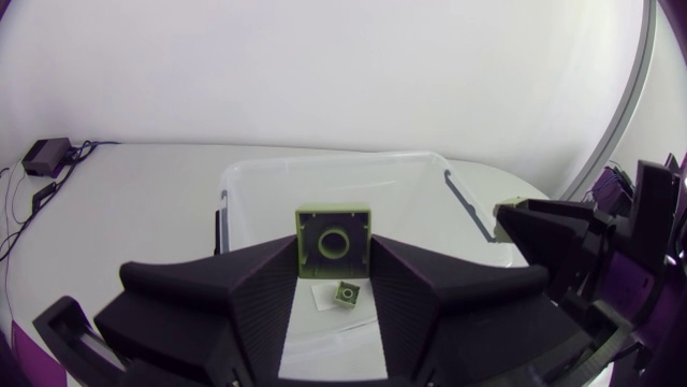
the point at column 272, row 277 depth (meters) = 0.066
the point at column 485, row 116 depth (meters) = 0.579
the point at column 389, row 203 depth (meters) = 0.343
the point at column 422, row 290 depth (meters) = 0.048
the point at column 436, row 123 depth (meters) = 0.580
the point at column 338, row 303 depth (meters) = 0.309
